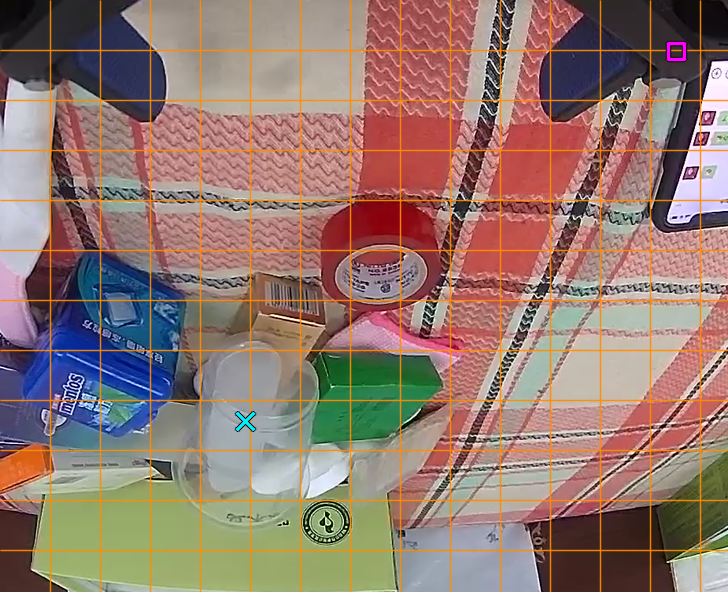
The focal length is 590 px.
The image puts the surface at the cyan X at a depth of 22.4 cm.
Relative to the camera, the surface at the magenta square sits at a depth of 7.8 cm.
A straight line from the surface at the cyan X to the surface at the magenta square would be 19.6 cm long.
